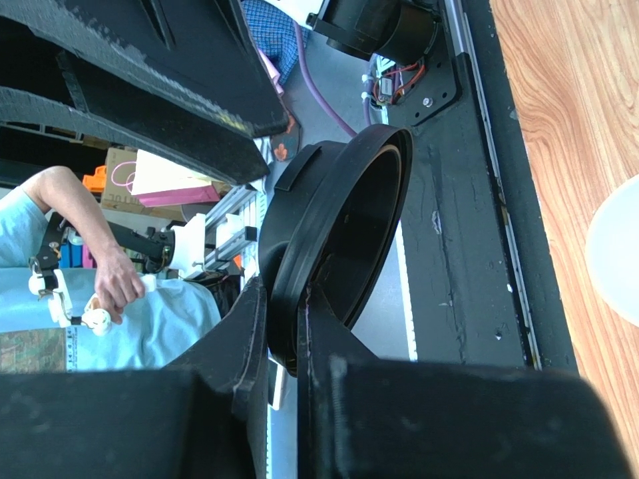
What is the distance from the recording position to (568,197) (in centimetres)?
36.1

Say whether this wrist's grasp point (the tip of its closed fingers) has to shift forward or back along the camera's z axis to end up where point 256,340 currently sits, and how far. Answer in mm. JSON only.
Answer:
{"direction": "back", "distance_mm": 59}

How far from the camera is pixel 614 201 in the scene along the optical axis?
0.246 m

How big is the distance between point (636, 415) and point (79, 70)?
1.242 feet

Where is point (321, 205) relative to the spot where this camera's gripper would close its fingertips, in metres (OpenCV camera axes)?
(0.014, -0.026, -0.032)

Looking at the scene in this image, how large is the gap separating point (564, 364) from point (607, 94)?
0.696 ft

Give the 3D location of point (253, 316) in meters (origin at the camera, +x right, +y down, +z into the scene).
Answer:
(-0.016, 0.019, 0.104)

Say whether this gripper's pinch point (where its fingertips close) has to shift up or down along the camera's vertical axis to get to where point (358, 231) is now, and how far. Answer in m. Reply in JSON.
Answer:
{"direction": "up", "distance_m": 0.020}

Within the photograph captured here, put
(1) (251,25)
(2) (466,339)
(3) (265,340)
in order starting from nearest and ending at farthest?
(3) (265,340) → (2) (466,339) → (1) (251,25)

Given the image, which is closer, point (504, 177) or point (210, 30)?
point (210, 30)

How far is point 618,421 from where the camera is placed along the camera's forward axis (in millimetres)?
313

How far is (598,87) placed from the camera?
0.353 metres

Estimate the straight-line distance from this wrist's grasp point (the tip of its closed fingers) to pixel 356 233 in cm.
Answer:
4.8

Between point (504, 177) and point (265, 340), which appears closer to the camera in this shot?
point (265, 340)

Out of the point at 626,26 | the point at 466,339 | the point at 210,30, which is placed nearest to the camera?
the point at 210,30

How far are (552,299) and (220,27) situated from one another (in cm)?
35.2

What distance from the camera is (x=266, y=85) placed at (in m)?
0.118

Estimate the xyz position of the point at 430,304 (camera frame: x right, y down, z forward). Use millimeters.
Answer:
(114, 67, 456)

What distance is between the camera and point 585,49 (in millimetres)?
366

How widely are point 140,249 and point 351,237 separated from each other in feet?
3.230

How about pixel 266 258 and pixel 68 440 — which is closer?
pixel 68 440

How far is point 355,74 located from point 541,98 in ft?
0.999

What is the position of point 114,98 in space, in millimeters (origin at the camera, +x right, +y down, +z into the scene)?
(-65, -45, 131)

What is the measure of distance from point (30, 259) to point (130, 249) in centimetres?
22.2

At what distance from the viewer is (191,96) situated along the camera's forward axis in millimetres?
108

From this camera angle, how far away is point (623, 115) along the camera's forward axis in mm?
336

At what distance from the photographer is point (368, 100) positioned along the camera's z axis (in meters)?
0.589
